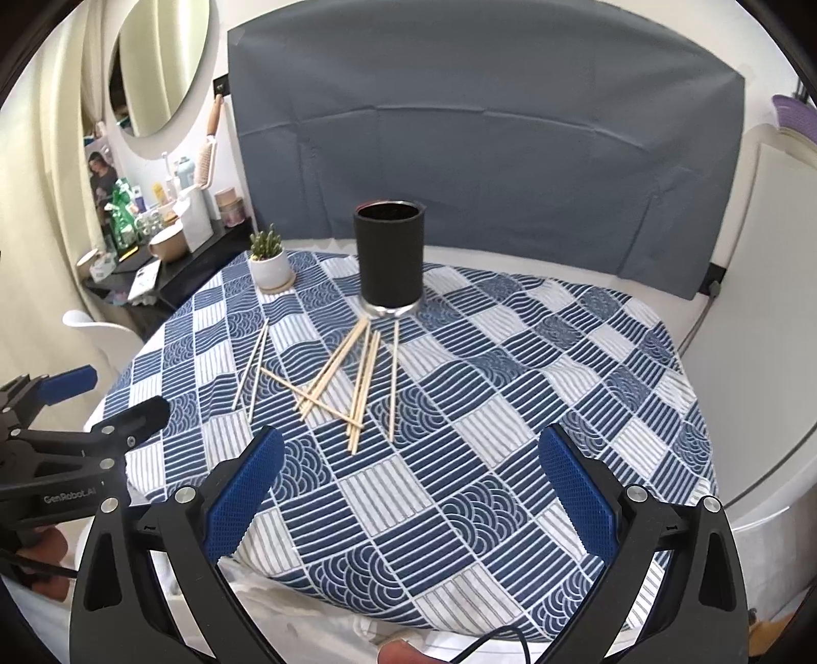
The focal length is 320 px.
> The black cylindrical holder, length end to end in cm?
19.0
> What does the black cylindrical holder measure across in cm?
9.8
> I'd like to know the distance between the black cylindrical holder at (389, 229) and the small potted cactus at (270, 270). In cm, please.
26.1
> I'm trying to figure out if the small potted cactus or the black cylindrical holder is closer to the camera. Which?
black cylindrical holder
